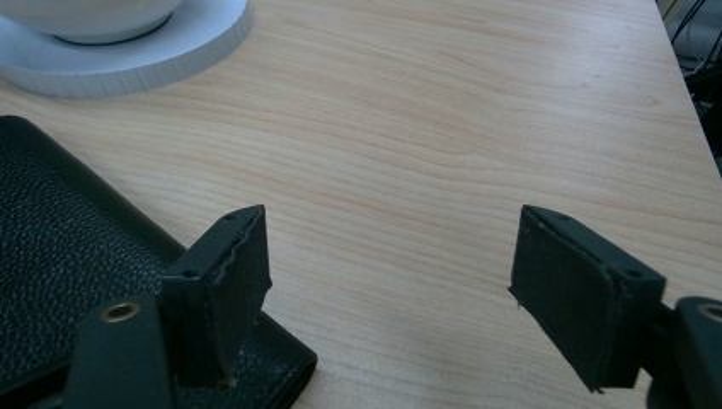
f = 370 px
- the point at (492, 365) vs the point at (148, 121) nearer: point at (492, 365)
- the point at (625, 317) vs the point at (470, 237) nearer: point at (625, 317)
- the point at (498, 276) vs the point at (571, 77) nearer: point at (498, 276)
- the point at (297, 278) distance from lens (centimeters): 14.6
